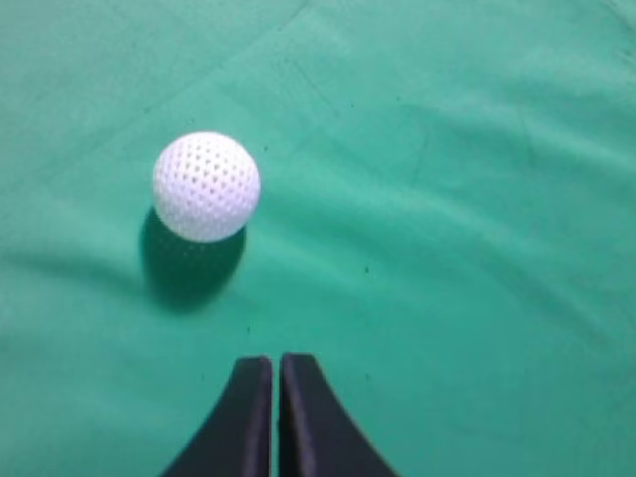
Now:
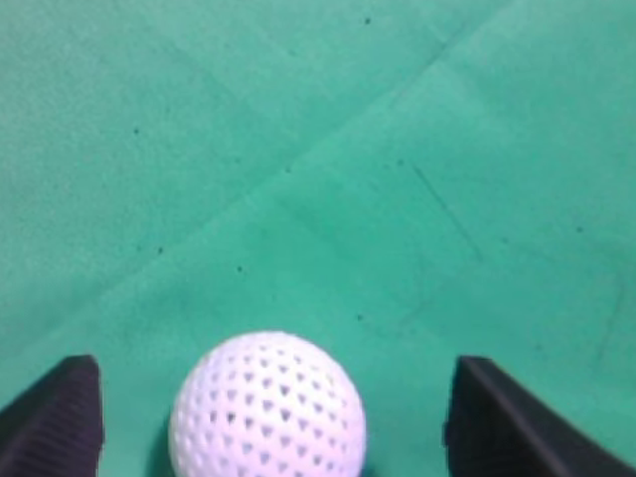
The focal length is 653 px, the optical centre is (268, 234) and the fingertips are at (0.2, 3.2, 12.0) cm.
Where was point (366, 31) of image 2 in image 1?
out of view
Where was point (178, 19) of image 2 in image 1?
out of view
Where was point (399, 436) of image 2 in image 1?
[289, 215]
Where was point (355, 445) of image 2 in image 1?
[253, 191]
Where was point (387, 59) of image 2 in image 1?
[276, 5]
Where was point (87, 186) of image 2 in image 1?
[105, 76]
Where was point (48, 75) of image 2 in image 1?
[84, 16]
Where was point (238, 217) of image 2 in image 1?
[192, 92]
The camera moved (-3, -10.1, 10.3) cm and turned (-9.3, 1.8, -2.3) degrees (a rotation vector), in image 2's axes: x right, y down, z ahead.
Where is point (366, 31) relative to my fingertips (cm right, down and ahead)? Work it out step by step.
Same point in image 1: out of view, so can't triangulate
Estimated depth ≈ 16.3 cm
Right of the camera = (x − centre x) × depth ÷ focal length = (366 − 268) × 16.3 ÷ 653 = 2.4 cm
Down from the camera = (y − centre y) × depth ÷ focal length = (31 − 234) × 16.3 ÷ 653 = -5.1 cm
Offset = (right, down, depth) − fingertips = (2.4, -5.1, 16.3) − (0.2, 3.2, 12.0) = (2.2, -8.3, 4.3) cm
Between the fingers? no
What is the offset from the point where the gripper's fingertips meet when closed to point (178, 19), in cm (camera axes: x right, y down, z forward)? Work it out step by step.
Same point in image 1: out of view, so can't triangulate
Estimated depth ≈ 15.7 cm
Right of the camera = (x − centre x) × depth ÷ focal length = (178 − 268) × 15.7 ÷ 653 = -2.2 cm
Down from the camera = (y − centre y) × depth ÷ focal length = (19 − 234) × 15.7 ÷ 653 = -5.2 cm
Offset = (right, down, depth) − fingertips = (-2.2, -5.2, 15.7) − (0.2, 3.2, 12.0) = (-2.4, -8.4, 3.7) cm
Between the fingers? no
